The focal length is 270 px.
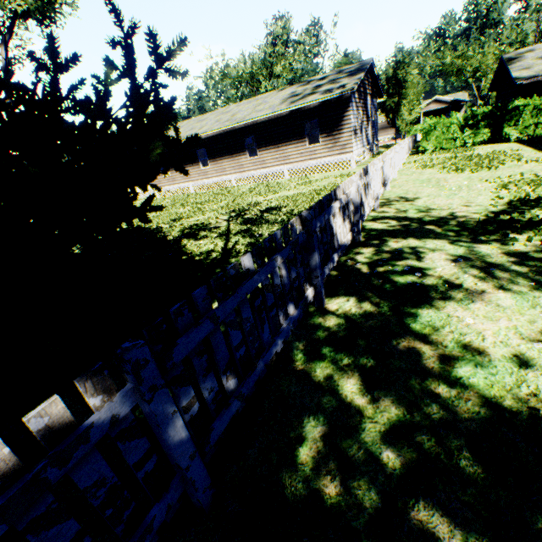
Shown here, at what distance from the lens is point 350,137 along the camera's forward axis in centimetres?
1745

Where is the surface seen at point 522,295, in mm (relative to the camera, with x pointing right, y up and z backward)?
(3121, -310, -3357)

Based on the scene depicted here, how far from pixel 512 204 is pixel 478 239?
237 cm

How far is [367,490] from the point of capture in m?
1.87

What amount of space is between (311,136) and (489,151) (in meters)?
17.7

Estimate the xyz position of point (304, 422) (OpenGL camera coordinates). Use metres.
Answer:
(0.30, -1.35, -2.42)

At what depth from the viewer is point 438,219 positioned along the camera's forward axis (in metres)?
6.33

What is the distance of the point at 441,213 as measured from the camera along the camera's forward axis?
21.8 feet

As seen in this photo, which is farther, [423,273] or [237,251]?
[237,251]

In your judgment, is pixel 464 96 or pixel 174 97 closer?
pixel 174 97

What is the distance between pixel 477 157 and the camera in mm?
12125

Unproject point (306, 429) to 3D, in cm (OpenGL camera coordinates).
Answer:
(31, -138, -235)

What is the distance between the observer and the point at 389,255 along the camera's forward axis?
5.13 m

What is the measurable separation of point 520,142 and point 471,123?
2803mm

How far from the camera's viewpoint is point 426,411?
7.51ft

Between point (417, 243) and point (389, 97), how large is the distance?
88.9ft

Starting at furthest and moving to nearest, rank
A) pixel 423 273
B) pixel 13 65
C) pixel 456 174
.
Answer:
pixel 13 65 > pixel 456 174 > pixel 423 273

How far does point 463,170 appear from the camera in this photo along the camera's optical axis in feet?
34.3

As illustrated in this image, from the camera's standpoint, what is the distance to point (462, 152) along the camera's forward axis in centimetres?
1491

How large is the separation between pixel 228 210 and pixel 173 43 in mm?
11745

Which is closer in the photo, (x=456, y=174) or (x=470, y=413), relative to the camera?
(x=470, y=413)

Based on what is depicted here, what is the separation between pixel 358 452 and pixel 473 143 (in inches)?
795

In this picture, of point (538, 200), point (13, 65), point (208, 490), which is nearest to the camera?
point (208, 490)
